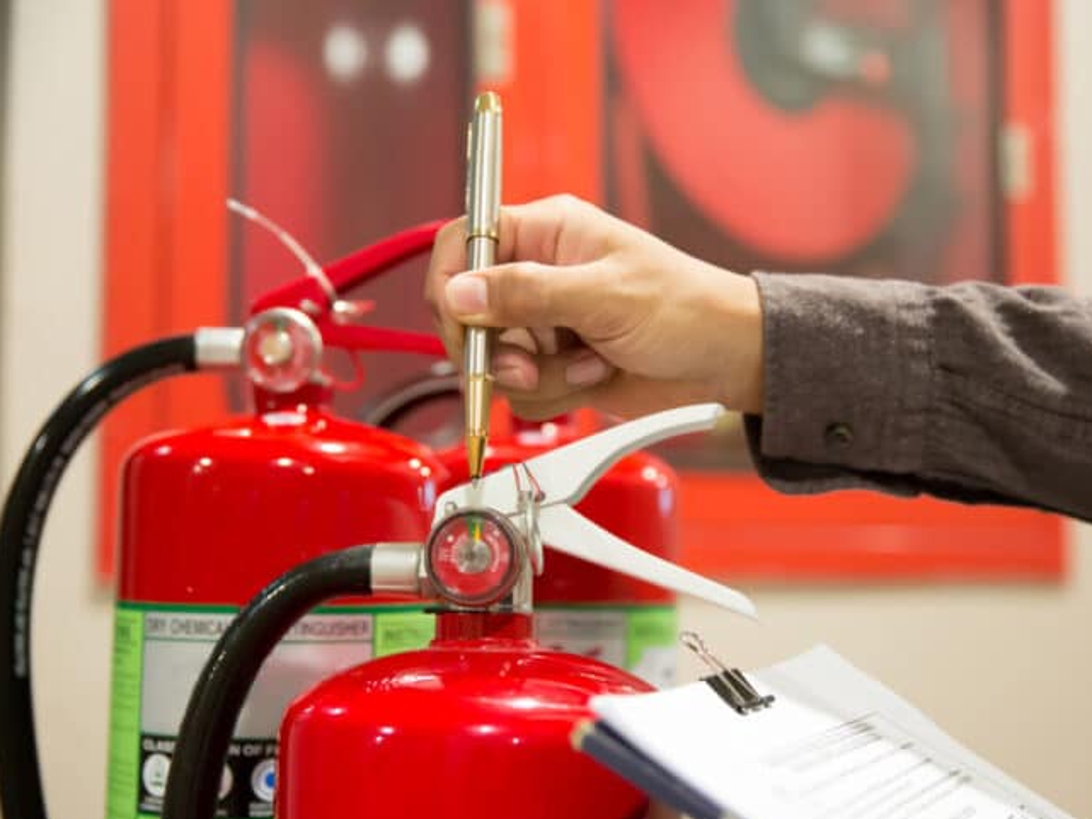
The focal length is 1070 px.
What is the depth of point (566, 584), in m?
0.62
